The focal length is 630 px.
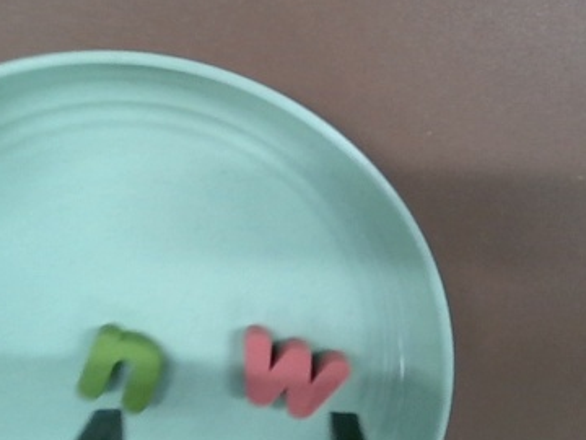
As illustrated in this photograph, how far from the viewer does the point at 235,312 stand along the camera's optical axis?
0.202 meters

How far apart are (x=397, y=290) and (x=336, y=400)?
0.148 feet

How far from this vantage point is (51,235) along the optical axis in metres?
0.189

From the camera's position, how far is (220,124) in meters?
0.182

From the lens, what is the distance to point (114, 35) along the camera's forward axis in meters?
0.183

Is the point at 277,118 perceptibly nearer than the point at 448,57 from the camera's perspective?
Yes

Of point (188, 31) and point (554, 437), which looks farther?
point (554, 437)

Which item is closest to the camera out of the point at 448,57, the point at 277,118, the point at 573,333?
the point at 277,118

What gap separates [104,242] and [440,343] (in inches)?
4.20

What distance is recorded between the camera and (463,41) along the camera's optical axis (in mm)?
196

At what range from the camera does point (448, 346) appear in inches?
7.45

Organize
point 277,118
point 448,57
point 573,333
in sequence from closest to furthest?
point 277,118 → point 448,57 → point 573,333

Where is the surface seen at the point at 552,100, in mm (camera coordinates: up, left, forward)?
(38, -83, 204)

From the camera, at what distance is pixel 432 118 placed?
20.0 cm

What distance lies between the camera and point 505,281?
21.6 cm

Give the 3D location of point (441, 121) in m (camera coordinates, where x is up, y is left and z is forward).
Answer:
(0.031, -0.047, 0.201)

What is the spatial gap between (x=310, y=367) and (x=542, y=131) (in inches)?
4.22

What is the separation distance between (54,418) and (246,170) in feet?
0.339

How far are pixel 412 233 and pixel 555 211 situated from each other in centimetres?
6.3

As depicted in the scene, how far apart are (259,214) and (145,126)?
0.043 metres

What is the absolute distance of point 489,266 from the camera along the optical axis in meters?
0.214

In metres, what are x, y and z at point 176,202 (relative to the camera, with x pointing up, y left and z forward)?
(0.005, 0.036, 0.191)

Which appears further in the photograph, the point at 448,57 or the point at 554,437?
the point at 554,437
